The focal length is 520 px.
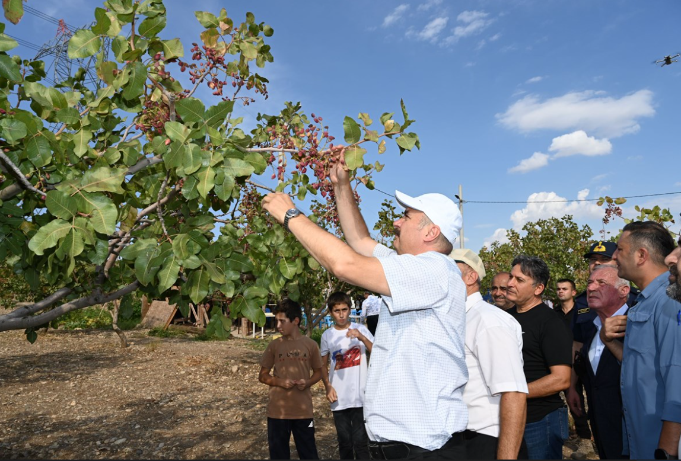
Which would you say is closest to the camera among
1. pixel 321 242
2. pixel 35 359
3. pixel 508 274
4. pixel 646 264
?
pixel 321 242

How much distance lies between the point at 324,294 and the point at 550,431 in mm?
8590

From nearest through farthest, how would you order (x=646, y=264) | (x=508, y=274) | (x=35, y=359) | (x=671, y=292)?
(x=671, y=292) < (x=646, y=264) < (x=508, y=274) < (x=35, y=359)

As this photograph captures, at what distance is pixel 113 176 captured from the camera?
90.9 inches

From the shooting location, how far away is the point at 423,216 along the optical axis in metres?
2.31

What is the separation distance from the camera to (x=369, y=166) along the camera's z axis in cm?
339

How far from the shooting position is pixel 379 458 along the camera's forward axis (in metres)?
2.06

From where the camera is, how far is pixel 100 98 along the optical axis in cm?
250

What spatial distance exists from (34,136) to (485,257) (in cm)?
2009

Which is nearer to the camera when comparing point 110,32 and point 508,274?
point 110,32

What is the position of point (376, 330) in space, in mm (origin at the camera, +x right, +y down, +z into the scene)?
(154, 426, 2209)

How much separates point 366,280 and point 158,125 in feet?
5.39

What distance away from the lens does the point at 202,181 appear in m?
2.39

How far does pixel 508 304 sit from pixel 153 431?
572cm

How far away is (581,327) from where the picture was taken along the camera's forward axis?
16.2 feet

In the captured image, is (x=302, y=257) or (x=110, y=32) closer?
(x=110, y=32)

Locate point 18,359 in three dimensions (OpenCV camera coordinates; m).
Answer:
(-9.22, 3.71, 14.95)

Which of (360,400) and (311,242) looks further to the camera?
(360,400)

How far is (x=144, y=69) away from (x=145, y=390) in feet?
33.1

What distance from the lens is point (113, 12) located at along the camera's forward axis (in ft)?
7.77

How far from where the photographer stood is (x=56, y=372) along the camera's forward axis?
43.0 ft

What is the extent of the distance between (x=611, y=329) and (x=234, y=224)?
2526mm

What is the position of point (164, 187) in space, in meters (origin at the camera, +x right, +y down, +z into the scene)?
(-0.89, -0.22, 2.63)
